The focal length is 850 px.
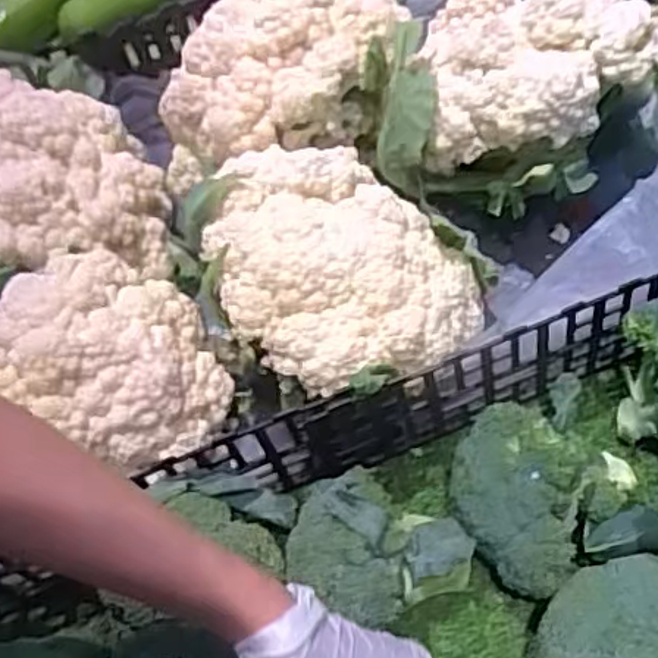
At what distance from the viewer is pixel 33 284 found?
0.63 metres

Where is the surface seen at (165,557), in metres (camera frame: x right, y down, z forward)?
(-0.078, 0.112, 0.409)

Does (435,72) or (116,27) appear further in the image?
(116,27)

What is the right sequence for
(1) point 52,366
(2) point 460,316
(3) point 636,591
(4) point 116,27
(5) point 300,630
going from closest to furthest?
(5) point 300,630 < (3) point 636,591 < (1) point 52,366 < (2) point 460,316 < (4) point 116,27

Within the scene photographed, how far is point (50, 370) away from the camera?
58.6cm

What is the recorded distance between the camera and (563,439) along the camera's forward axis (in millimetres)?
541

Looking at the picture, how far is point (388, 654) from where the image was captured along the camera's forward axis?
42.3 cm

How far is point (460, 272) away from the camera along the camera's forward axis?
2.208ft

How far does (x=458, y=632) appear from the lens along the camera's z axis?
579 mm

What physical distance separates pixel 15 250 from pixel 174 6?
31.3 centimetres

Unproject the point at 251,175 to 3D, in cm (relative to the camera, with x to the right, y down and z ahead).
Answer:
(-5.4, -10.9, 65.6)

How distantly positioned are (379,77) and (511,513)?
364 mm

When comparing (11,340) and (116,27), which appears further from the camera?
(116,27)

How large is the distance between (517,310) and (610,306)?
0.10m

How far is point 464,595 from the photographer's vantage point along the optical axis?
59.4 centimetres

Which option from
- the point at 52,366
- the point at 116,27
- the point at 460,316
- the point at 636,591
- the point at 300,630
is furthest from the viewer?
the point at 116,27

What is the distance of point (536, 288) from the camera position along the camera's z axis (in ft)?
2.23

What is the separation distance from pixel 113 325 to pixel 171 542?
24.9 cm

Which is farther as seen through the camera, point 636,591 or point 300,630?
point 636,591

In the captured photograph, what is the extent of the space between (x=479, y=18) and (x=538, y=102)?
11.0 cm

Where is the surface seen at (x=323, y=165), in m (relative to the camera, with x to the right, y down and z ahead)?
(-0.001, -0.121, 0.671)

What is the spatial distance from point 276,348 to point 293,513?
0.12 metres

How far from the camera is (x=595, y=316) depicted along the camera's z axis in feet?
1.96
